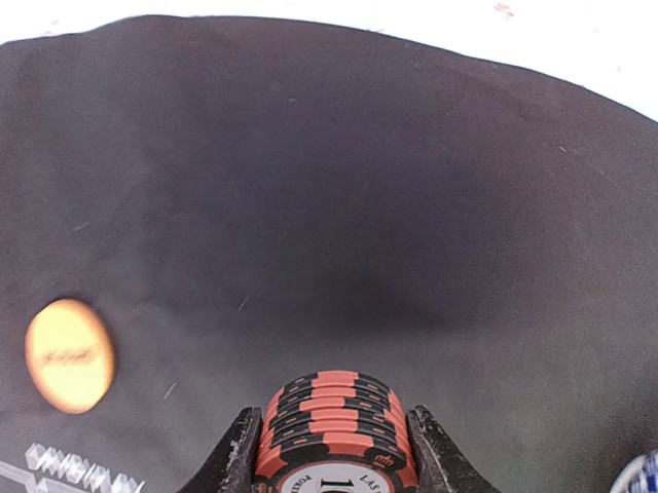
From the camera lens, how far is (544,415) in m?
0.138

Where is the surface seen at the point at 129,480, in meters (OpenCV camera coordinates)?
(-0.095, 0.110, 0.119)

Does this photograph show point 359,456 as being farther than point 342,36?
No

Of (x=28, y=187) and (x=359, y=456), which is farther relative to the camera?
(x=28, y=187)

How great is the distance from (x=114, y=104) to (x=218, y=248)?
83mm

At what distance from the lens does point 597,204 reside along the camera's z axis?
0.479 ft

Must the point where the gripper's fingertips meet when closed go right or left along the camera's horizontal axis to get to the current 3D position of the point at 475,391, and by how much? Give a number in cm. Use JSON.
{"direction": "right", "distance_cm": 6.2}

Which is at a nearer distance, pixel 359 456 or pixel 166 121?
pixel 359 456

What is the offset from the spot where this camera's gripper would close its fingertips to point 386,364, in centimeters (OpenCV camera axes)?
(2.0, -0.5, 3.9)

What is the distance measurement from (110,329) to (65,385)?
40mm

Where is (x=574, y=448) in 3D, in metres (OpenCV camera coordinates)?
(0.136, 0.114, 0.140)

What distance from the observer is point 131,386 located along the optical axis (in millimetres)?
122

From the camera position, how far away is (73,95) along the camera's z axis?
0.124 m

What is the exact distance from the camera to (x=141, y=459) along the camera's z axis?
0.395 feet

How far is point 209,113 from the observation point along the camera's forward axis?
0.130 metres

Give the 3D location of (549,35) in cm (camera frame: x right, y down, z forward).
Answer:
(12.8, -12.2, 15.2)

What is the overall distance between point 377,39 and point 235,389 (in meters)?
0.161

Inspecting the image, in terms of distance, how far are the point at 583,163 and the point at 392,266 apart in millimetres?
119

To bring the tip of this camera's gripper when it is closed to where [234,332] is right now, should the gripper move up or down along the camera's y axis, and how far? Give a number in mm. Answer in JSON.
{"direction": "up", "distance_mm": 19}

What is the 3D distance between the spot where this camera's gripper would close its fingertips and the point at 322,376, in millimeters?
20

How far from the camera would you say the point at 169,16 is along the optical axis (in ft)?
0.427

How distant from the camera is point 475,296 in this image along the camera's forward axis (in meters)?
0.137

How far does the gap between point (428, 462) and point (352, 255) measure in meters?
0.082

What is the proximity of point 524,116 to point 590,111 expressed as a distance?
0.054m

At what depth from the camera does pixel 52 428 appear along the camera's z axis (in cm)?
11.6
